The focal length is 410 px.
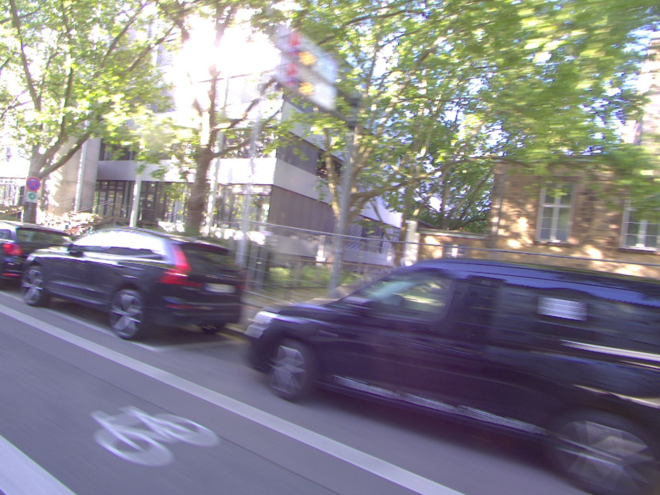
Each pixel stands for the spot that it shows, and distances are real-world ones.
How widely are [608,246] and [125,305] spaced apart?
21.0 metres

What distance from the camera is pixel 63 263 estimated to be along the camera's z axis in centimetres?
704

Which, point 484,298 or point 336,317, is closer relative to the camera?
point 484,298

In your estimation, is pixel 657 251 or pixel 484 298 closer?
pixel 484 298

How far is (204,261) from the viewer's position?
20.8 feet

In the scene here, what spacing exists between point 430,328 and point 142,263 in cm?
446

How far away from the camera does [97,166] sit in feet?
112

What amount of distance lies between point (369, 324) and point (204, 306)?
3.00 m

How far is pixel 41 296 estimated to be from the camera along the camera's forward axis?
7.30m

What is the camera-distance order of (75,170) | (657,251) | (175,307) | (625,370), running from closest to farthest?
(625,370)
(175,307)
(657,251)
(75,170)

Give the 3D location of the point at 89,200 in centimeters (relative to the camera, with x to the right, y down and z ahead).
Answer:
(-1966, -365, 3345)

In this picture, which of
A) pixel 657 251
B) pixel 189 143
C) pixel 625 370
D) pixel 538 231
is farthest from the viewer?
pixel 538 231

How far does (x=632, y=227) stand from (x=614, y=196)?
1.60 metres

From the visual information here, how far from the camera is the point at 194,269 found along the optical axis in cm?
598

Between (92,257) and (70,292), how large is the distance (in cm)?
74

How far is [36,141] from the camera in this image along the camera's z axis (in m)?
17.7

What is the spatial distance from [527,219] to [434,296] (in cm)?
1957

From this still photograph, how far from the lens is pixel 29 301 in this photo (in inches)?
292

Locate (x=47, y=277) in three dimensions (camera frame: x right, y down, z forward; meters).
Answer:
(-5.04, 0.52, 7.25)

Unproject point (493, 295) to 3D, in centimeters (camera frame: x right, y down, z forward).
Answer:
(154, 44, 380)

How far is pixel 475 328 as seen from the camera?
3770 millimetres

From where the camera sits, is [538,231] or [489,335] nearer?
[489,335]

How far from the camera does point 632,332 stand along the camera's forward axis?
14.8 ft
